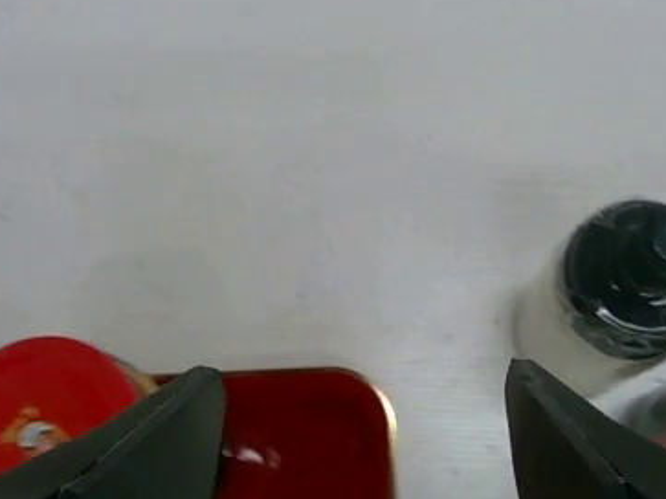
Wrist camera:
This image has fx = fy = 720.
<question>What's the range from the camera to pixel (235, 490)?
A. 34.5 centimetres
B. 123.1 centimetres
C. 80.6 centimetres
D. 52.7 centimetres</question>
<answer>A</answer>
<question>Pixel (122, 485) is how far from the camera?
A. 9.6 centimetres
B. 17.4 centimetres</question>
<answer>A</answer>
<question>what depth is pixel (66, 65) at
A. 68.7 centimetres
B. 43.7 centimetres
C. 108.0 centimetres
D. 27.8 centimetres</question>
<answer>B</answer>
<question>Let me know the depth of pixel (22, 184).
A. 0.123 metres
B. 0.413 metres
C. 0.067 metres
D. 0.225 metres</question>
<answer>B</answer>
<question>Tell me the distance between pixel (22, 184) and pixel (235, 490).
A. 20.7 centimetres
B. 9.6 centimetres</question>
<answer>A</answer>
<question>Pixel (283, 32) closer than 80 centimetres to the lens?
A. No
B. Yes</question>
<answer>B</answer>
